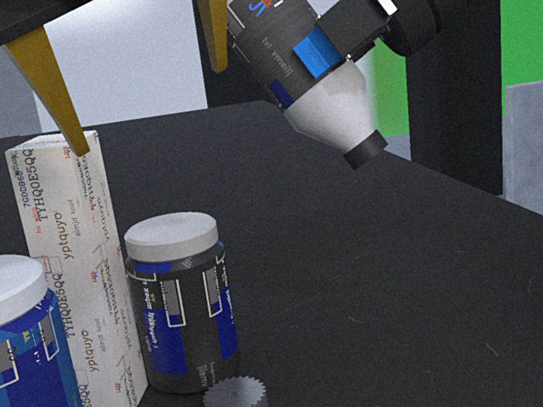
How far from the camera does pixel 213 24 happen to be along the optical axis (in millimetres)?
313

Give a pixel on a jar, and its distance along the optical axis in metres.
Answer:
(182, 302), 0.416 metres

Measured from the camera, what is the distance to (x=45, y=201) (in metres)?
0.379

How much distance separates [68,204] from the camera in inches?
14.88

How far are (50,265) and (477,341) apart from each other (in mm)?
299

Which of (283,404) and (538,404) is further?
(283,404)

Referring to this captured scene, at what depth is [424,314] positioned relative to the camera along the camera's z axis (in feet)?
1.675

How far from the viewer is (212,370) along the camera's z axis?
43.6cm

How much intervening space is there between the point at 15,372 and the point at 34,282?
44mm

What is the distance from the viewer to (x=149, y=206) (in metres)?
0.914

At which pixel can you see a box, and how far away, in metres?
(81, 263), 0.389 metres

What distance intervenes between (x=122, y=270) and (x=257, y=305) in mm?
165

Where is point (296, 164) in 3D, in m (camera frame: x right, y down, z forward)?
(0.042, -0.065, 1.053)

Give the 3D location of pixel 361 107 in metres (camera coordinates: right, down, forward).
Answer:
(0.060, -0.063, 0.421)

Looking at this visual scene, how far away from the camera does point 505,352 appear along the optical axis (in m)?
0.443

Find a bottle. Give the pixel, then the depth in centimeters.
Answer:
(292, 84), 41.2 centimeters

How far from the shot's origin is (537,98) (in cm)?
223.3

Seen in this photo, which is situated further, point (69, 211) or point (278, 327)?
point (278, 327)

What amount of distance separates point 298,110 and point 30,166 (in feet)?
0.548
